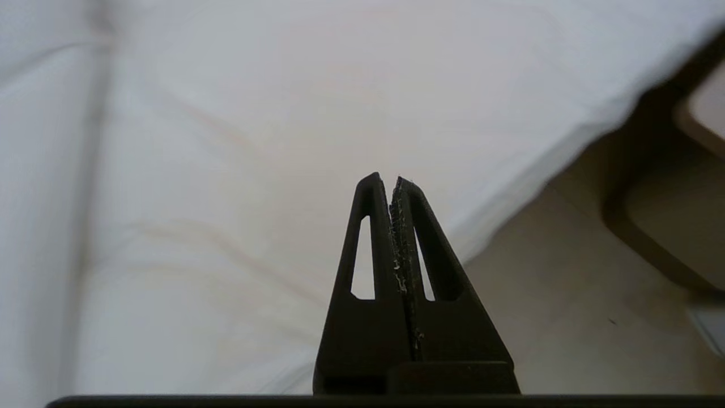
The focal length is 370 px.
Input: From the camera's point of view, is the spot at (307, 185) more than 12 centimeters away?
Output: yes
